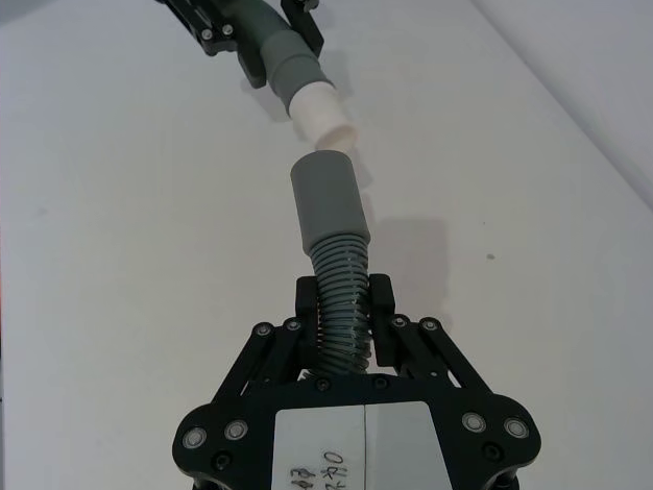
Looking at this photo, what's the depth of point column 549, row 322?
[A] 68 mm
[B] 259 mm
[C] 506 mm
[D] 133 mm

[B]

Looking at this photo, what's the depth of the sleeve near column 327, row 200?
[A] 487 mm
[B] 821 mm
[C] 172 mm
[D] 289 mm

[C]

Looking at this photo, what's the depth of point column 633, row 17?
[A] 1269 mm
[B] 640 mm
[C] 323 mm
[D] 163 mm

[C]

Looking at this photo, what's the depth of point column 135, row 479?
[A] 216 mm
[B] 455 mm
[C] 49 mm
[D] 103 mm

[A]

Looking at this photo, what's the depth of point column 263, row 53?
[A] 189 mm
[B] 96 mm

[A]

